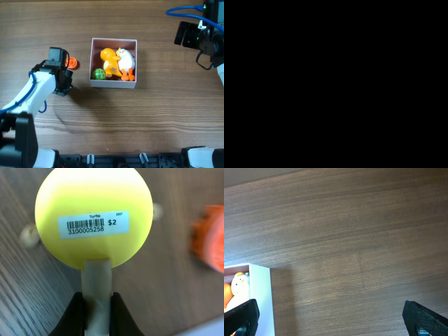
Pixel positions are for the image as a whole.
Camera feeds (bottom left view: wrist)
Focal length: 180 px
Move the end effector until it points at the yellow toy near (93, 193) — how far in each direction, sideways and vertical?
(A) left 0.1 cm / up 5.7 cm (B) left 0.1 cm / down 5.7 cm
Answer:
(A) left 0.1 cm / up 5.7 cm
